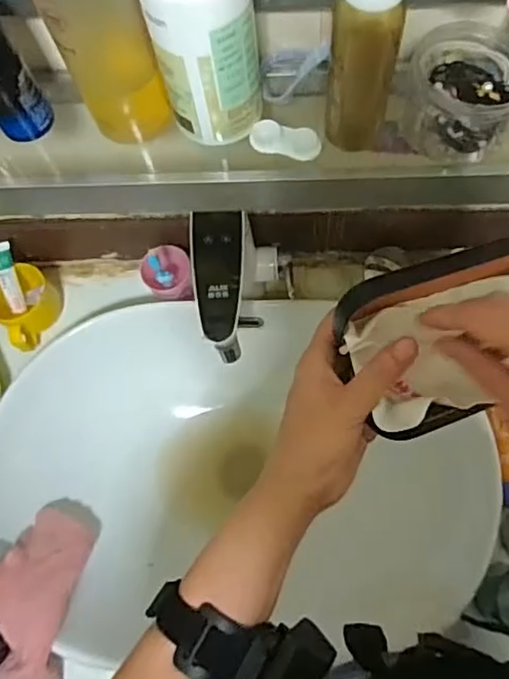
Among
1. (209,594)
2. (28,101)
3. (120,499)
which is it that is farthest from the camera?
(120,499)

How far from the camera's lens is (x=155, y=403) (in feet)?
2.760

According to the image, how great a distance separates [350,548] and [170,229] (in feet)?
1.438

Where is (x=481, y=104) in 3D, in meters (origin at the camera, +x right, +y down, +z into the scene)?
(0.158, -0.164, 0.387)

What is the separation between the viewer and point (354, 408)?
1.247ft

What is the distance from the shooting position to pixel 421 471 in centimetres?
71.3

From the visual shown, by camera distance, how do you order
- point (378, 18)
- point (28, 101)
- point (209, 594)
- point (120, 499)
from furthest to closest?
point (120, 499) > point (28, 101) > point (209, 594) > point (378, 18)

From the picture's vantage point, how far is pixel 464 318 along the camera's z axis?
1.090ft

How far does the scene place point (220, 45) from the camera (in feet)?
1.138

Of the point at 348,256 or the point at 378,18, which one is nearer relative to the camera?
the point at 378,18

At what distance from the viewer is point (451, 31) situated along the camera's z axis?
1.293 feet

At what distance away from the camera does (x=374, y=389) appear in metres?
0.377

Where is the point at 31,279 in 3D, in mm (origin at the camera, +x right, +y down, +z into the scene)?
(-293, -84, 804)

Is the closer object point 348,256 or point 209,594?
point 209,594

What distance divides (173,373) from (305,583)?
1.039ft

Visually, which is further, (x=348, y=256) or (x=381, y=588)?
(x=348, y=256)

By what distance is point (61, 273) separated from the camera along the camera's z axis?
85.3 centimetres

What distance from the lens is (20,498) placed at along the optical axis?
73.7 centimetres

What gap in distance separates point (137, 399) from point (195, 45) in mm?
559

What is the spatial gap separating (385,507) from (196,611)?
378 millimetres

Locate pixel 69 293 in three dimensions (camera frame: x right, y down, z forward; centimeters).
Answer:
(-25.7, -7.0, 84.8)

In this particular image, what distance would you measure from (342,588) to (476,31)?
57.2 centimetres

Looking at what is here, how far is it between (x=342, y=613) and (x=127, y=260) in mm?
509
